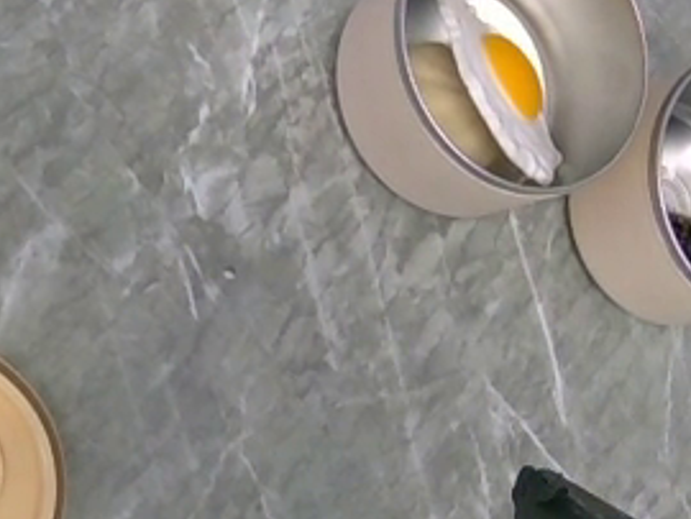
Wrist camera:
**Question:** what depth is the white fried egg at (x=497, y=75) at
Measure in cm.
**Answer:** 40.8 cm.

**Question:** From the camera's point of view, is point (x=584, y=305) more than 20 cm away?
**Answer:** Yes.

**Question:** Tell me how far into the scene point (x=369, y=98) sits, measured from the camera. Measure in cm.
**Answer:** 40.7 cm.

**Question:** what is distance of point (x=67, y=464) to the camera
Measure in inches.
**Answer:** 14.3 in.

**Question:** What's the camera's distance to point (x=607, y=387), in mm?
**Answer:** 478 mm.

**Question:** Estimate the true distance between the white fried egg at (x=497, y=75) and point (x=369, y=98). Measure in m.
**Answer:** 0.051 m.

